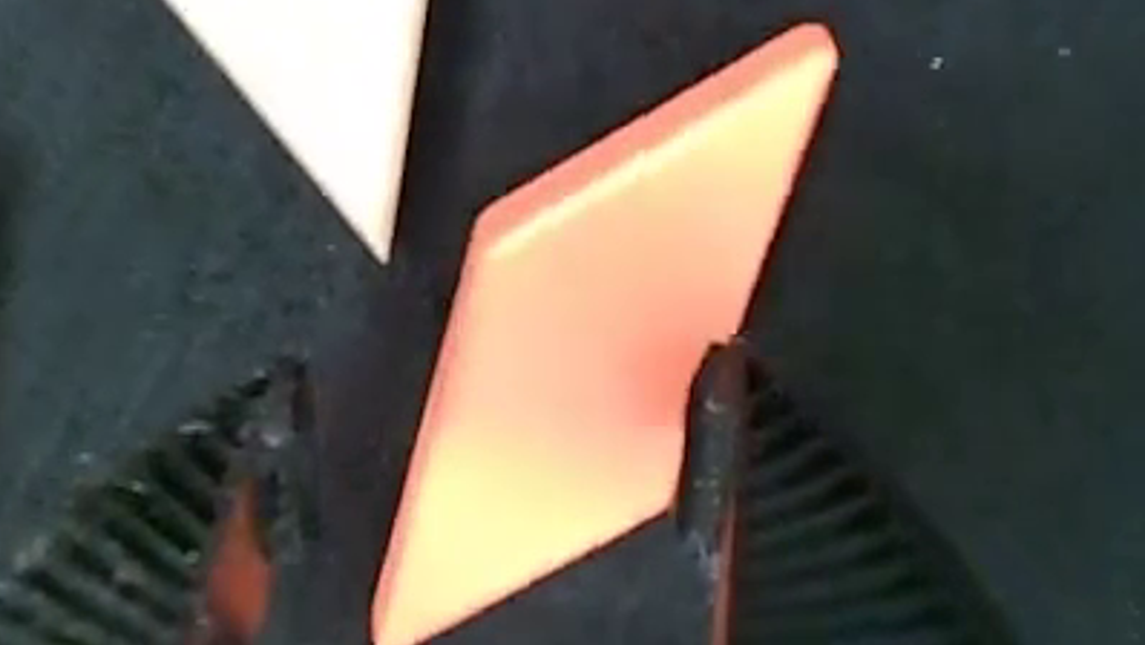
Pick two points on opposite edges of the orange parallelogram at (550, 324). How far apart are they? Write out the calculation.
Physical span ~ 2.4 cm
Edge pixels: (457, 290), (689, 376)
Span in the image = sqrt((689 - 457)**2 + (376 - 290)**2) = 247 px
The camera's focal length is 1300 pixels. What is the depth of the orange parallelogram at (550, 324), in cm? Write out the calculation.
Distance from the camera = focal length * physical span / span in the image = 1300 * 2.4 / 247 = 12.6 cm
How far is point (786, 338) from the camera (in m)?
0.13
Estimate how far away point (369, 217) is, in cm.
12.0
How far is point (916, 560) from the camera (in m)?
0.10
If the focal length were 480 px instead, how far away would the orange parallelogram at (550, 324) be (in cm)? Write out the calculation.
Distance from the camera = focal length * physical span / span in the image = 480 * 2.4 / 247 = 4.7 cm
